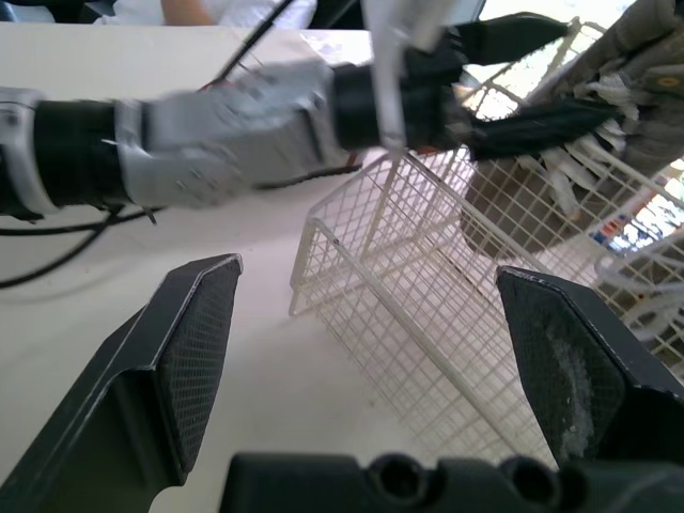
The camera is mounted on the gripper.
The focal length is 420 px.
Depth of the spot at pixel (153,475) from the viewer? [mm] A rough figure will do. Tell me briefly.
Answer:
I'd say 66 mm.
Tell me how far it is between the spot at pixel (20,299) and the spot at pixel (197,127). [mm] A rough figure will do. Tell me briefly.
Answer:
About 192 mm apart.
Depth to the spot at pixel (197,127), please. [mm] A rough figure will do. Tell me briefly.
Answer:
The depth is 198 mm.
